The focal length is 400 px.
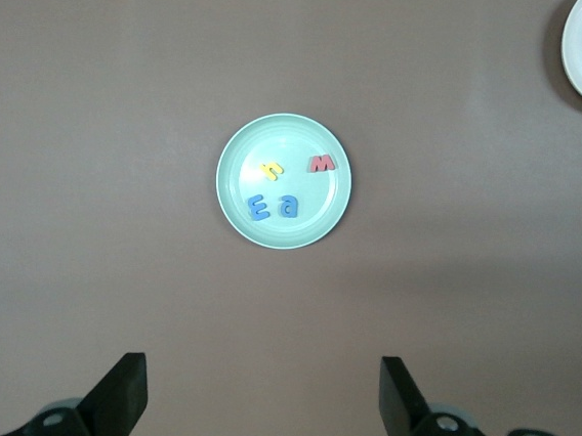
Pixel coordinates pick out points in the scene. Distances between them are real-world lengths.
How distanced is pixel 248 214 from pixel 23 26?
448mm

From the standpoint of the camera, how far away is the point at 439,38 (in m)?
0.590

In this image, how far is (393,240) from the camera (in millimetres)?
614

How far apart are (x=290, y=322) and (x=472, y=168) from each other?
0.368 metres

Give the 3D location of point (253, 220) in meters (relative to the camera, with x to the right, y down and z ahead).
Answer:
(-0.058, 0.004, 0.612)

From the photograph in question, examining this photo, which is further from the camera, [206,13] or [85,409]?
[206,13]

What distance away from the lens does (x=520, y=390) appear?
2.054 feet

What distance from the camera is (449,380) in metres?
0.628

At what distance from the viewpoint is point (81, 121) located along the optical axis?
24.16 inches

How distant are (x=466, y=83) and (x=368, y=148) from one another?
0.570ft

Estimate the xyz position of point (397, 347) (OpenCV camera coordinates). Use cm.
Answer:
(16.9, 20.6, 62.6)

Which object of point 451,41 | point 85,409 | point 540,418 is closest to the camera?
point 85,409

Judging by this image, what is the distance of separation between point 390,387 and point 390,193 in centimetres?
50.0

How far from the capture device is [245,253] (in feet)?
2.042

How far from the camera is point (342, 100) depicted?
1.970 feet

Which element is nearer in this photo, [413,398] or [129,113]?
[413,398]

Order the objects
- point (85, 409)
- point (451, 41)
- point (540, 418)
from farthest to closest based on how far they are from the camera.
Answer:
point (540, 418)
point (451, 41)
point (85, 409)

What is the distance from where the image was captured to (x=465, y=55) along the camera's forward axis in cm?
59.0

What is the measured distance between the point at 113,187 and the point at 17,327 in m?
0.285

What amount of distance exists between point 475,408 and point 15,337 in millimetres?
761

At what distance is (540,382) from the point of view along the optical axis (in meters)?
0.624

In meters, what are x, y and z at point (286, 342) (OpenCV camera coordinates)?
(-0.007, 0.199, 0.631)
